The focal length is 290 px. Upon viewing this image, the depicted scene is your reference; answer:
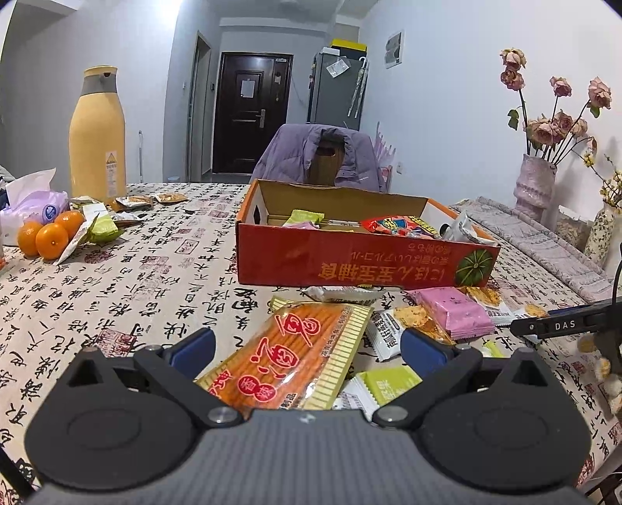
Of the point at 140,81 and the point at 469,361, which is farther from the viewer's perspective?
the point at 140,81

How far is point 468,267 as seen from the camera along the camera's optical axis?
1.058 feet

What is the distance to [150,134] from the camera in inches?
89.47

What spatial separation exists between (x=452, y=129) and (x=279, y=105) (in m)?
3.697

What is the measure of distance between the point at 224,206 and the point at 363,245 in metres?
0.342

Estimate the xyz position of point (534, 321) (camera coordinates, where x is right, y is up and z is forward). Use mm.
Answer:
(229, -63, 224)

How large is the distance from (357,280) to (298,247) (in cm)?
7.8

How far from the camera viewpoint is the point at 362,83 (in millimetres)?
2696

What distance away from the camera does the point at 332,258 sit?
0.300 m

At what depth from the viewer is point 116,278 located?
0.279 m

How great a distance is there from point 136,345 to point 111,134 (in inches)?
19.36

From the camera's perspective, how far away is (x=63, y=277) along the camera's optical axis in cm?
25.8

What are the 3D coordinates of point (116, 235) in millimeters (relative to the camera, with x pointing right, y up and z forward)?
(-285, 35, 361)

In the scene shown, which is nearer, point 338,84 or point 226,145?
point 338,84

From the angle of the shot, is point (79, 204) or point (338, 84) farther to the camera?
point (338, 84)

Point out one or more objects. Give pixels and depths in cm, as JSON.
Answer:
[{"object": "orange stick-biscuit bag", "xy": [287, 349], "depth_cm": 19.0}]

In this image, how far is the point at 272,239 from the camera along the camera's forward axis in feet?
0.931

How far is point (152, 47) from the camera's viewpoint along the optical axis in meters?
1.874
